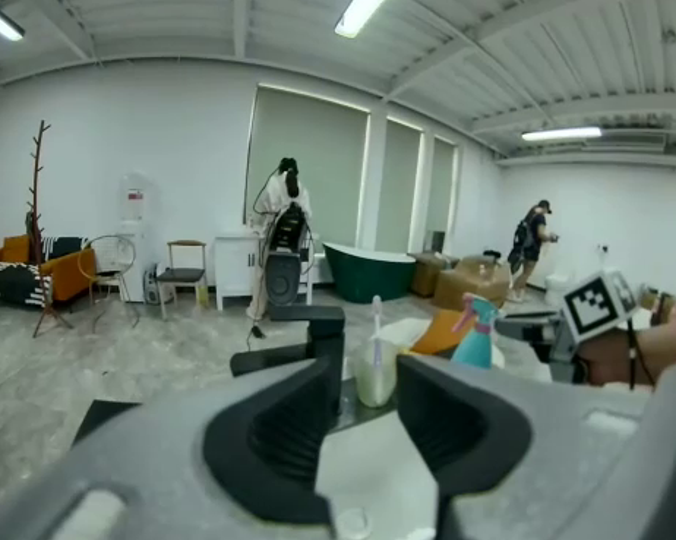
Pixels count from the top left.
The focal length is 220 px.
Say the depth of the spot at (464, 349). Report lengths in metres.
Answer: 0.37 m
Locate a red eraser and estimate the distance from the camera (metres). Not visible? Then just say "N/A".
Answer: N/A
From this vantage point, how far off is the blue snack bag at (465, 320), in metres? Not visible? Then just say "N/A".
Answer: N/A
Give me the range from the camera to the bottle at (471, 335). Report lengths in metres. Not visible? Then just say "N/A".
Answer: 0.36 m
